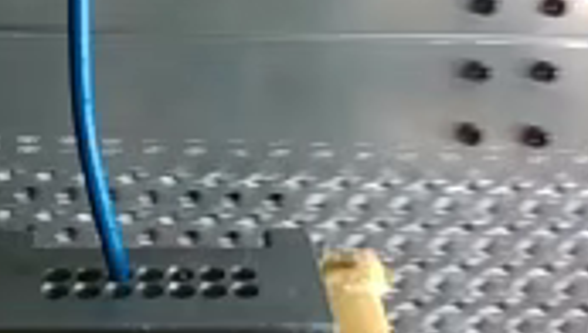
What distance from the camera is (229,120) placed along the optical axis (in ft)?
1.58

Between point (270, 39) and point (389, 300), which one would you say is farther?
point (389, 300)

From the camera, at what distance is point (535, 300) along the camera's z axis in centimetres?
51.9

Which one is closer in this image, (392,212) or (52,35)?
(52,35)

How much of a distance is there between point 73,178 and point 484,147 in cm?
19.3

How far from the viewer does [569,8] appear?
0.48 m

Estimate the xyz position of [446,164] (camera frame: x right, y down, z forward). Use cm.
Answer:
(7.1, -0.1, 49.6)

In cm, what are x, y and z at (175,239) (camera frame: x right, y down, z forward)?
(-5.7, 3.6, 49.5)

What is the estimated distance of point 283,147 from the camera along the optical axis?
487 mm

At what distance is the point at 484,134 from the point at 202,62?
0.442 feet

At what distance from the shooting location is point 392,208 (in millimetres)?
500

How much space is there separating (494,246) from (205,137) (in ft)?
0.48

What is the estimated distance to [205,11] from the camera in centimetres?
46.6

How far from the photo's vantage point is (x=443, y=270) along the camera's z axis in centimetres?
51.1

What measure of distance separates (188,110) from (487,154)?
14.1 cm

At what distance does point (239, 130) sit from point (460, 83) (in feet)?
0.34

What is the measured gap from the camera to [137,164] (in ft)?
1.58

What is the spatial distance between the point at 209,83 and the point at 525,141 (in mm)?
149

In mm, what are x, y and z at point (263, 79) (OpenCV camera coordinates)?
(-14, -40, 477)

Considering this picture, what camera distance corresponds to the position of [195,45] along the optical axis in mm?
470

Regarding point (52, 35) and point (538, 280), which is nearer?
point (52, 35)
